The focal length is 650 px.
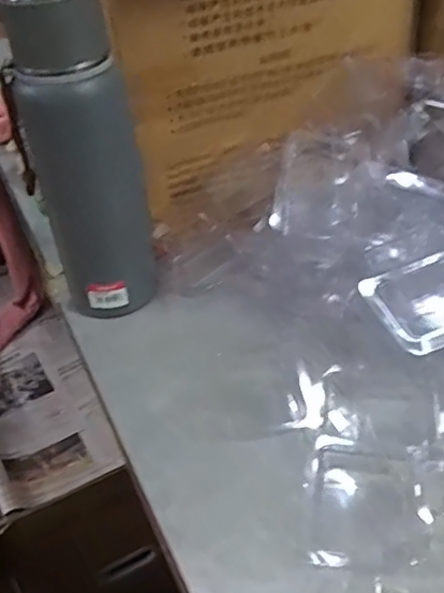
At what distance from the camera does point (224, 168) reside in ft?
2.069

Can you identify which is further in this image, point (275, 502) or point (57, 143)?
point (57, 143)

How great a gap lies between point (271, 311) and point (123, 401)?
141 millimetres

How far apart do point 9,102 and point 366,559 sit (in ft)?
1.316

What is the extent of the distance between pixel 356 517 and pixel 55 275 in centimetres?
38.5

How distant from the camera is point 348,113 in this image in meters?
0.642

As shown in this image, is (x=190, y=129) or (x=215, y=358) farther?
(x=190, y=129)

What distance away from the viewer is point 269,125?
0.625 meters

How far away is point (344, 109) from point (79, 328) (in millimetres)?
332

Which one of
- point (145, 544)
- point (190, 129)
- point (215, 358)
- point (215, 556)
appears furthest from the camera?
point (145, 544)

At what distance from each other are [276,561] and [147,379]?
183 millimetres

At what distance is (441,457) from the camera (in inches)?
17.53

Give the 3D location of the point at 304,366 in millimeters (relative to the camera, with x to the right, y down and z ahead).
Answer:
(63, 54, 503)

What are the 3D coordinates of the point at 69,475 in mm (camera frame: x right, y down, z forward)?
(-209, 244, 884)

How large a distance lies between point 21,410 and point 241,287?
0.584m

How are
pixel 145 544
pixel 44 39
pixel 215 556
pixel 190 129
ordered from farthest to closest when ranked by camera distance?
pixel 145 544
pixel 190 129
pixel 44 39
pixel 215 556

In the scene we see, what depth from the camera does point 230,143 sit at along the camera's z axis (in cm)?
61.7

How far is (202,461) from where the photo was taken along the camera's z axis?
0.461 meters

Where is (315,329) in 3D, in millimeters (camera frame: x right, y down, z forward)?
(75, 26, 520)

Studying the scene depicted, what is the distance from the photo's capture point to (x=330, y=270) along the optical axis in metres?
0.529

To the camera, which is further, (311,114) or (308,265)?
(311,114)

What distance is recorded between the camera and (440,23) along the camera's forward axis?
58.9 cm

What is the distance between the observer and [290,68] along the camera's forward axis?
0.589 m
